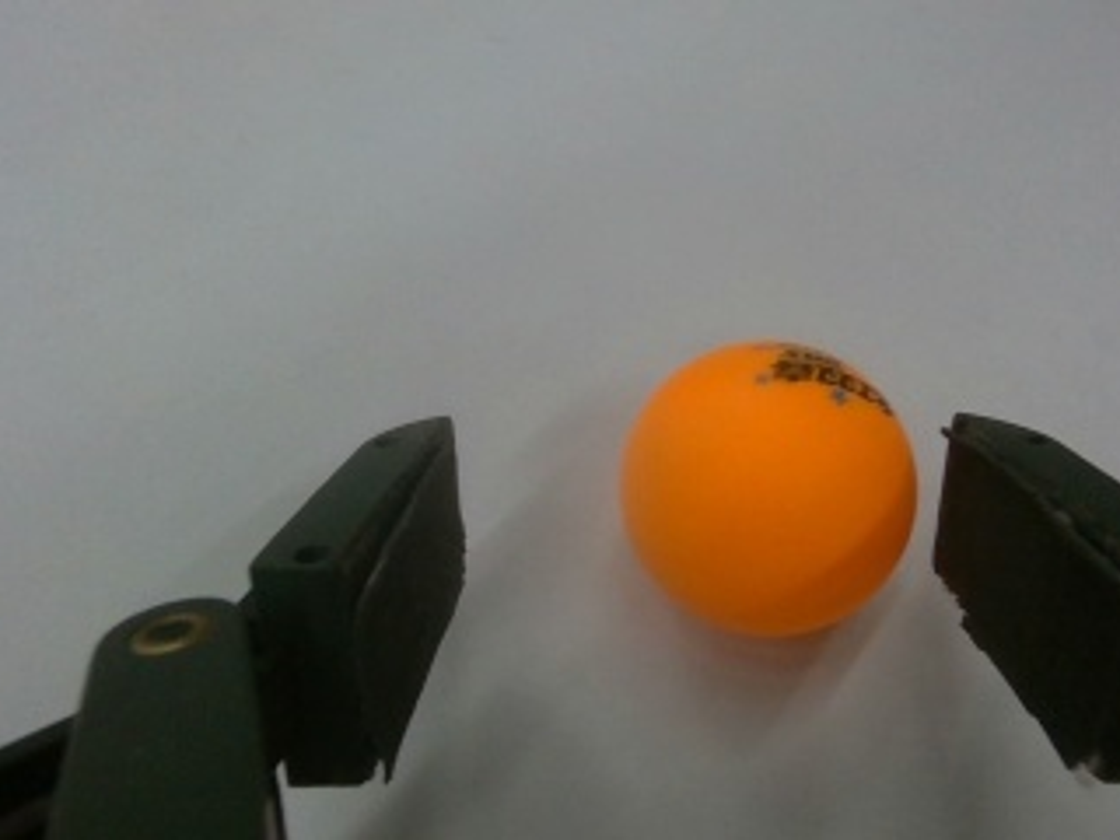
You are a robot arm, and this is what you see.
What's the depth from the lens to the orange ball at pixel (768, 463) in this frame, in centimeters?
8.9 centimeters.

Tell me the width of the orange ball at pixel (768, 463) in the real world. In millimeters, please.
37 millimeters.

